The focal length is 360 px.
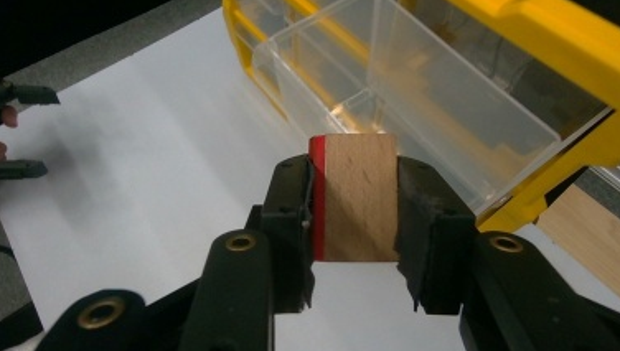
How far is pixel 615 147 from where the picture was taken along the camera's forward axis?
0.142m

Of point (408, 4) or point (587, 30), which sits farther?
point (408, 4)

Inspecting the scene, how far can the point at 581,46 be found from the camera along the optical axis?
13.0cm

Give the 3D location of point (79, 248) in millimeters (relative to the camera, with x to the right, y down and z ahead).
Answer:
(-276, 87, 433)

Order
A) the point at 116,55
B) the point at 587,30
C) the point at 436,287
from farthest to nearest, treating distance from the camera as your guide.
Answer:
the point at 116,55 > the point at 587,30 > the point at 436,287

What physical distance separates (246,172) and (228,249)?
1.323ft

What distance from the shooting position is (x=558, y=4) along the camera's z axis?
0.137 meters

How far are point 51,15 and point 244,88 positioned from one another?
3.412 ft

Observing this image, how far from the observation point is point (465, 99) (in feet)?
0.565

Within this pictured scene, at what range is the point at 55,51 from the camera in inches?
48.89

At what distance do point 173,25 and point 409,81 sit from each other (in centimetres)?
142.2

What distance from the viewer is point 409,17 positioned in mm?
171

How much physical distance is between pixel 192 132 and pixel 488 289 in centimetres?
48.2

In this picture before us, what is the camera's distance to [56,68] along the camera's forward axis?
130.0 centimetres

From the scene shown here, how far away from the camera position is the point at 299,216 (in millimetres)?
75

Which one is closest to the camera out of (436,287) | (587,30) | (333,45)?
(436,287)

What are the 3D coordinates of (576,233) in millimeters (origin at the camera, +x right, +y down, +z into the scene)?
(325, 70, 429)

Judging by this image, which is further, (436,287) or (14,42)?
(14,42)

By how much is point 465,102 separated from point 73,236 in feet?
1.524

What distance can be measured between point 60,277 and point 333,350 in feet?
1.062

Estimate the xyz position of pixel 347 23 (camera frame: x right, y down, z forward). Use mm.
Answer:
(20, -80, 187)

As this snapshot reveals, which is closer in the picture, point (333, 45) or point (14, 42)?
point (333, 45)

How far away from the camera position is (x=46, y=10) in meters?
1.130
